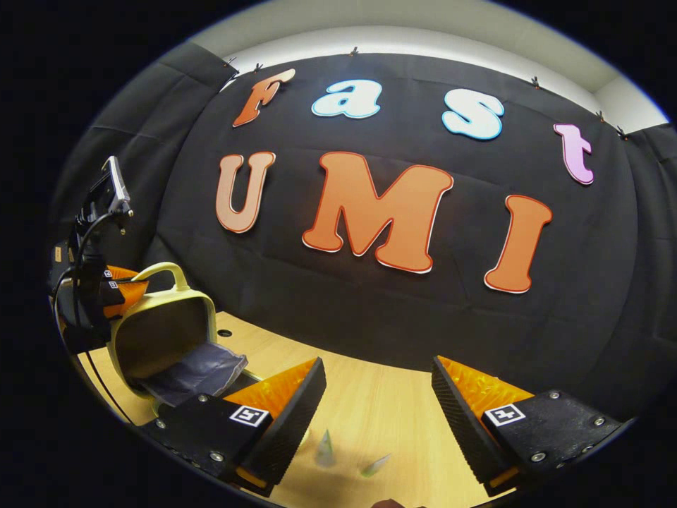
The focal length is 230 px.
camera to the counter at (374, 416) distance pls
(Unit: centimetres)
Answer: About 41 centimetres from the camera.
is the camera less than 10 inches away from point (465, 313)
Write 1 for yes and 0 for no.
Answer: 0
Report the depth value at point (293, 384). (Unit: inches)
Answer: 4 inches from the camera.
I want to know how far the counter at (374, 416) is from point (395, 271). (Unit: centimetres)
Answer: 44 centimetres
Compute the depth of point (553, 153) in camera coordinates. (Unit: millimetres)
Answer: Depth: 377 millimetres.
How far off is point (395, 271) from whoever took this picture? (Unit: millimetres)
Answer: About 585 millimetres.
